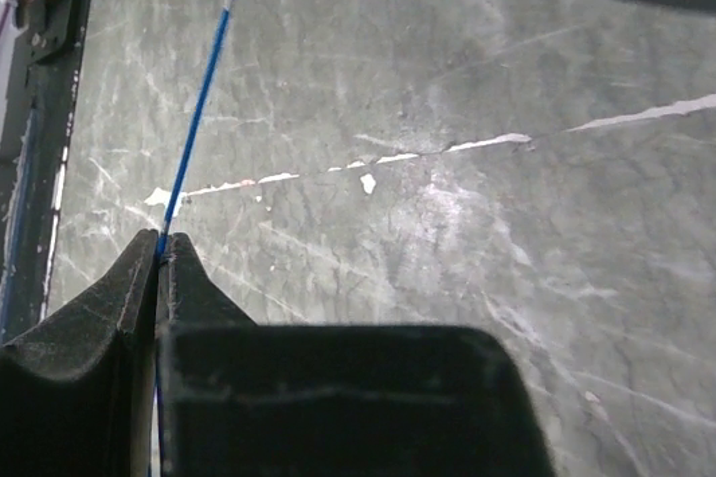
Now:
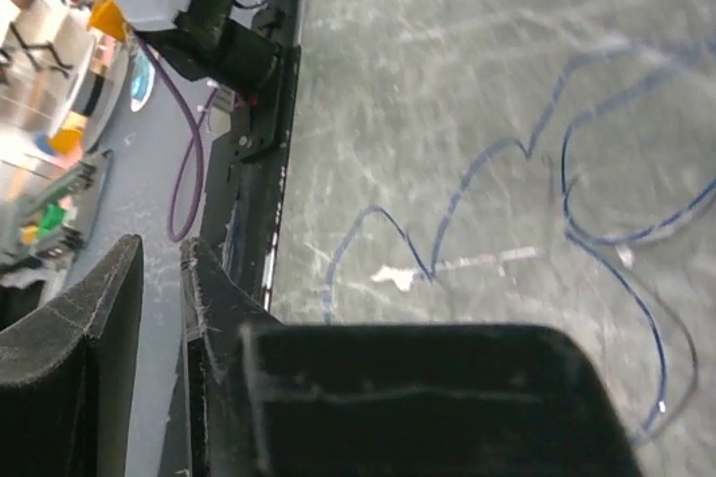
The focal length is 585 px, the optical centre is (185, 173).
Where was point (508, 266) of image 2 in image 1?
[265, 192]
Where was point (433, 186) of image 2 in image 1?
[207, 96]
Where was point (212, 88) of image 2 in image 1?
out of view
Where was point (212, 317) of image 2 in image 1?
on the gripper
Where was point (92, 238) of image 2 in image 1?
out of view
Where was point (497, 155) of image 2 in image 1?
[267, 61]
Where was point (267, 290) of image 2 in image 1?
[56, 213]
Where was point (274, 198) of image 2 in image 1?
[67, 106]
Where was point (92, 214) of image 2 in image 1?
out of view
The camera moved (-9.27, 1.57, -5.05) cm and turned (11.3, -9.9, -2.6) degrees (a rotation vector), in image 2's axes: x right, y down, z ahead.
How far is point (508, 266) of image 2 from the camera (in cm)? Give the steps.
Same point in image 1: (265, 192)
Lens distortion: small
With the camera's turn undone = (265, 192) rotated by (-11.3, 9.9, 2.6) degrees = (372, 320)
Shift in x = 372 - 508 = -136 px
Pixels from centre = 372 - 185 = 187 px
Depth = (focal length · move right - pixels from centre · move ahead) / shift = (585 · (-9.27) - 187 · (-5.05)) / (-136) = (-5422.95 - (-944.35)) / (-136) = -4478.6 / (-136) = 32.9 cm
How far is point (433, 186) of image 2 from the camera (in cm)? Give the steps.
Same point in image 1: (207, 96)
Lens distortion: small
With the camera's turn undone = (207, 96) rotated by (-11.3, 9.9, 2.6) degrees = (311, 215)
Shift in x = 311 - 433 = -122 px
Pixels from centre = 311 - 185 = 126 px
Depth = (focal length · move right - pixels from centre · move ahead) / shift = (585 · (-9.27) - 126 · (-5.05)) / (-122) = (-5422.95 - (-636.3)) / (-122) = -4786.65 / (-122) = 39.2 cm
